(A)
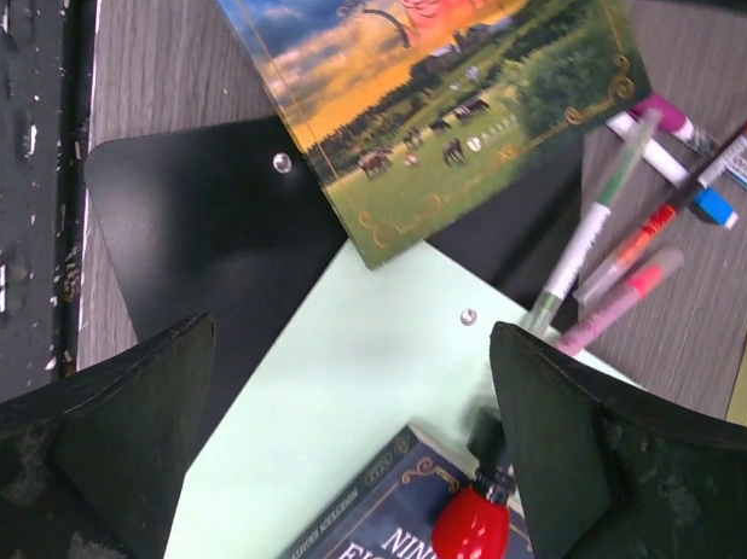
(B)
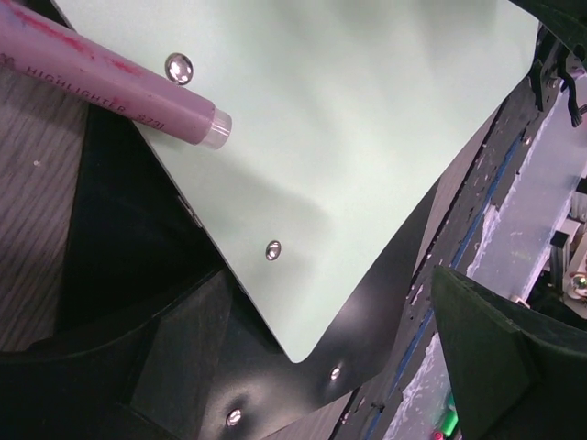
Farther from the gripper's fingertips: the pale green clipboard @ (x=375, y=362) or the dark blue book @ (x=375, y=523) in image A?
the dark blue book

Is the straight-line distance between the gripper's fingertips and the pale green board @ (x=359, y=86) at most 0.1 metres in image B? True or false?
true

